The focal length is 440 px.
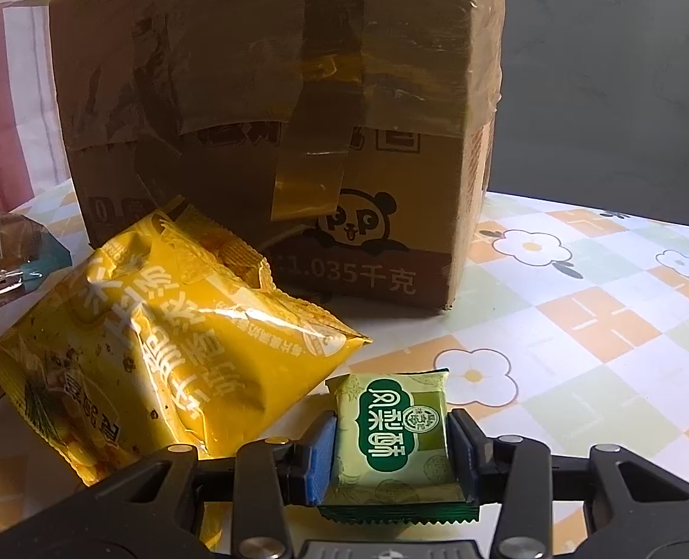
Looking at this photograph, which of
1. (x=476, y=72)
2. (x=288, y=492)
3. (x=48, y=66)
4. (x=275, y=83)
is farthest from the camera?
(x=48, y=66)

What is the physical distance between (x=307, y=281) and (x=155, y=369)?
0.440ft

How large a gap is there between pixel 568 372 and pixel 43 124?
0.73 m

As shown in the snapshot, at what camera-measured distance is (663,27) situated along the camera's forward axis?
2.988 feet

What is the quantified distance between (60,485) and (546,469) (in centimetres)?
18.6

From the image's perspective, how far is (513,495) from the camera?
6.7 cm

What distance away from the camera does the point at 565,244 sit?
296 millimetres

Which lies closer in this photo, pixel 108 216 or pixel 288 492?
pixel 288 492

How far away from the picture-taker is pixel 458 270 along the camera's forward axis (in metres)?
0.23

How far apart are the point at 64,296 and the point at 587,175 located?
4.829 feet

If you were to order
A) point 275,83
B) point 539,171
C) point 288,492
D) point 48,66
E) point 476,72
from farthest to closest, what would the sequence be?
point 539,171 → point 48,66 → point 275,83 → point 476,72 → point 288,492

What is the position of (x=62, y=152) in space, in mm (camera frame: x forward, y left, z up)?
(586, 456, 211)

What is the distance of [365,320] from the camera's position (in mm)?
233

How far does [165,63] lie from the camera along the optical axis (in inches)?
8.24

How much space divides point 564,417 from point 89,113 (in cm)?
32.7

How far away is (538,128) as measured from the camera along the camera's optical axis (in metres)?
1.24

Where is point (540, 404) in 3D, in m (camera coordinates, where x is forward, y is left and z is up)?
(0.172, -0.084, -0.053)

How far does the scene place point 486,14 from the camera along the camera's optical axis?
169 mm

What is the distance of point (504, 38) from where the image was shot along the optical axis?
112.4 cm

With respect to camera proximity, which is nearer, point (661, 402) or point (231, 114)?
point (661, 402)

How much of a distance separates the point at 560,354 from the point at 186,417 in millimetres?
170

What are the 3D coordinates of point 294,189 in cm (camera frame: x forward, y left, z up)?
(18.6, 2.2, 3.8)

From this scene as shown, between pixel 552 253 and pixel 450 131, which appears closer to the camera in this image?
pixel 450 131
